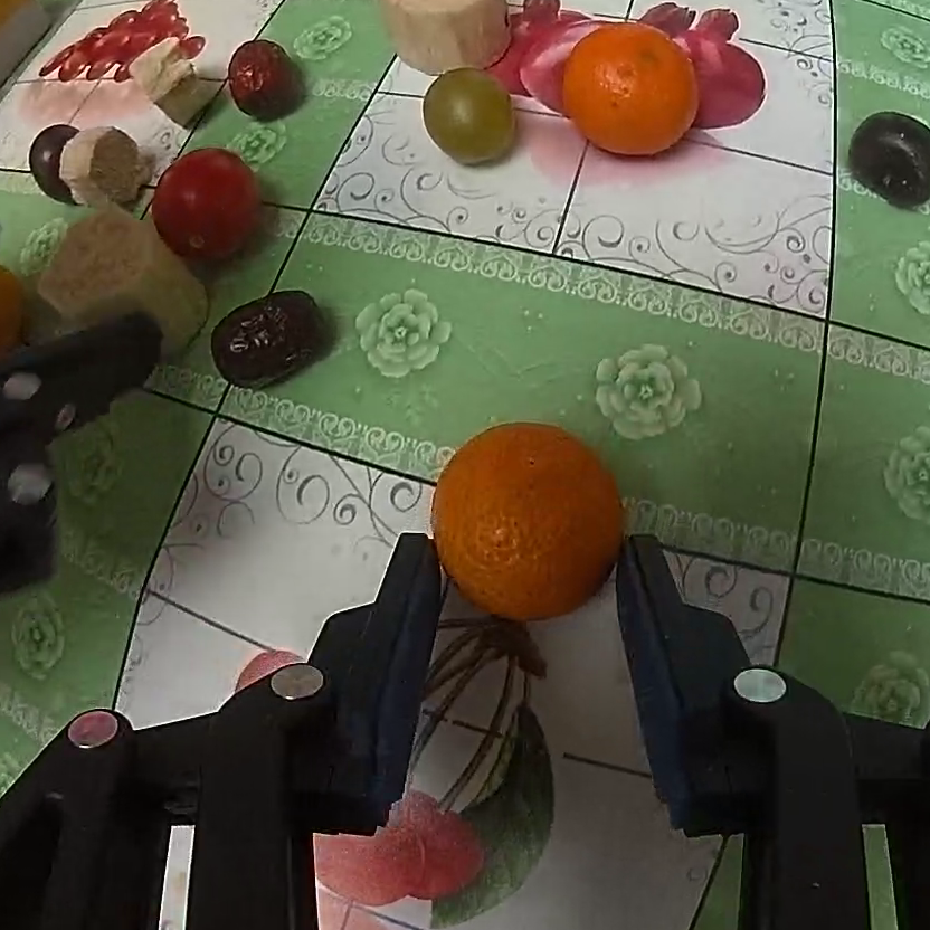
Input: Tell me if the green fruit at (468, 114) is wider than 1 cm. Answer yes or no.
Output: yes
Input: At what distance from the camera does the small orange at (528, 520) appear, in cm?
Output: 10.8
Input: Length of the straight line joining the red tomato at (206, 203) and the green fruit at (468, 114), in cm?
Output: 6.9
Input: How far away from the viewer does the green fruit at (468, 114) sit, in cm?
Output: 16.2
